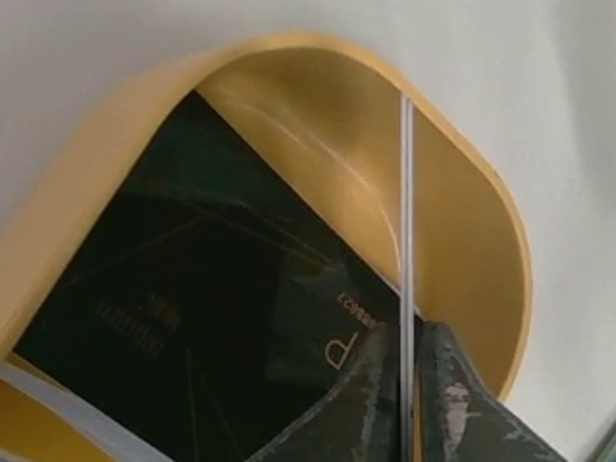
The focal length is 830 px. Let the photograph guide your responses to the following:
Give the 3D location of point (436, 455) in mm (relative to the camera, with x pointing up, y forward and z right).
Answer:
(-23, 86, 14)

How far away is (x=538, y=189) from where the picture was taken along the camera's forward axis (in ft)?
0.801

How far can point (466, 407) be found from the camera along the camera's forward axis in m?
0.099

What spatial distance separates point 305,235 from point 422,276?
40 millimetres

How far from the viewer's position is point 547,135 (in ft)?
0.804

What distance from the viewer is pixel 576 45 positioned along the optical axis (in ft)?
0.813

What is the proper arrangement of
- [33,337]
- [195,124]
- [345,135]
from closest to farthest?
1. [33,337]
2. [195,124]
3. [345,135]

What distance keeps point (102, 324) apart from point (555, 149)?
0.152m

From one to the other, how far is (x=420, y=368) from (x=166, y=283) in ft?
0.189

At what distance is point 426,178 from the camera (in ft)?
0.615

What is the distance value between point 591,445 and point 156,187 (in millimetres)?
183

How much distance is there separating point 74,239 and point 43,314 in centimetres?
2.1

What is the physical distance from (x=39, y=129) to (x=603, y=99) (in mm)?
172

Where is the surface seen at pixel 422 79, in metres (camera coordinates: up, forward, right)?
(0.040, 0.218, 0.031)

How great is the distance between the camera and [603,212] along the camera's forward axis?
10.29 inches

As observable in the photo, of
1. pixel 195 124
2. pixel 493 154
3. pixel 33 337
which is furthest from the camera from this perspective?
pixel 493 154

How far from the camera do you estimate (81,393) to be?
5.90 inches

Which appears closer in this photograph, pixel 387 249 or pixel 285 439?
pixel 285 439

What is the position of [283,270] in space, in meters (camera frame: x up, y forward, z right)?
(-0.008, 0.174, -0.004)

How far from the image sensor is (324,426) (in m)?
0.096

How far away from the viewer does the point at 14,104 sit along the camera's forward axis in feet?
0.545
